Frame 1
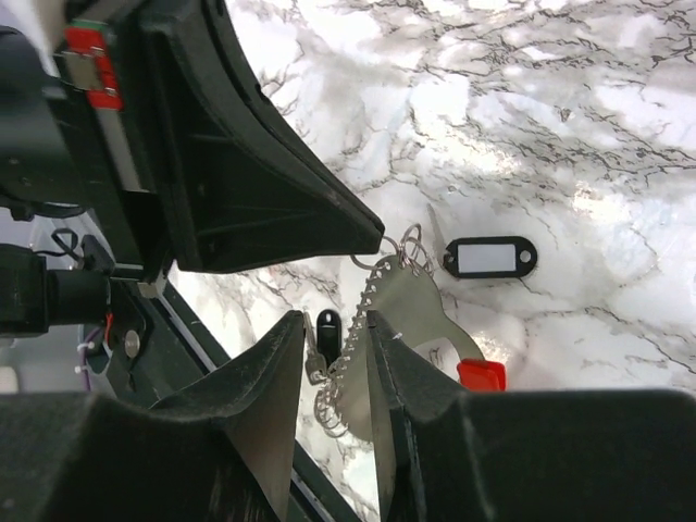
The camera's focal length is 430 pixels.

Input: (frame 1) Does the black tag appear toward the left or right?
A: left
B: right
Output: B
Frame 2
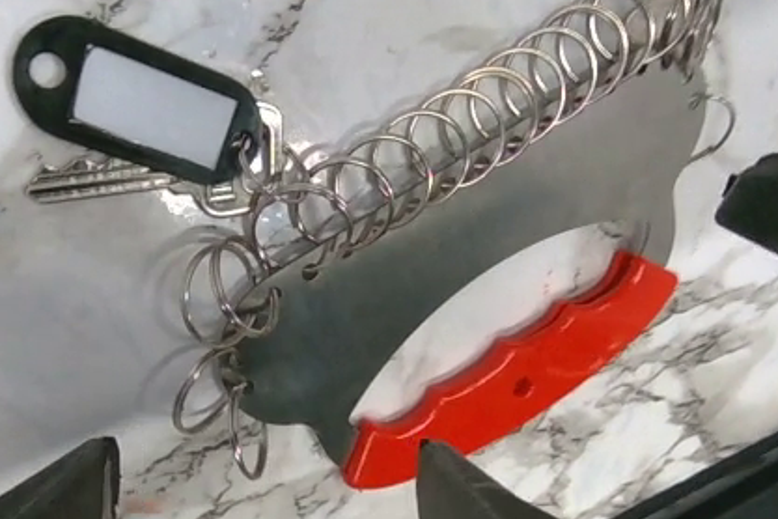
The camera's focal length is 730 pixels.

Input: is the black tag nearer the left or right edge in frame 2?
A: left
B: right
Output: A
